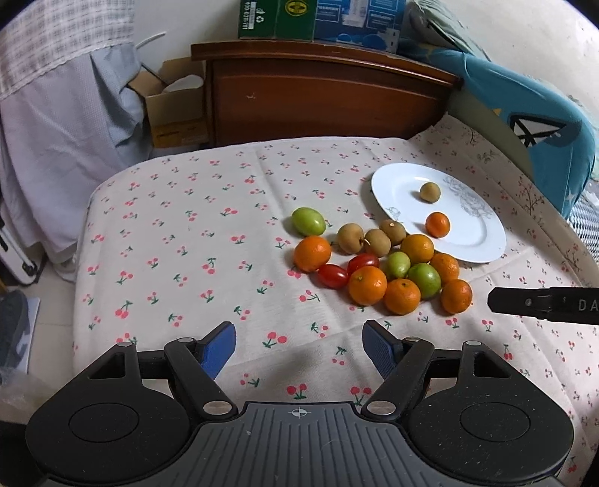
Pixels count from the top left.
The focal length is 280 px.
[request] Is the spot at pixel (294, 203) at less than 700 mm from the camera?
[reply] yes
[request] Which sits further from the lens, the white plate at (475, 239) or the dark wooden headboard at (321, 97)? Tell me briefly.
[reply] It's the dark wooden headboard.
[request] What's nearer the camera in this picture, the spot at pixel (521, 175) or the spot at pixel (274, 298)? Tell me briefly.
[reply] The spot at pixel (274, 298), it seems.
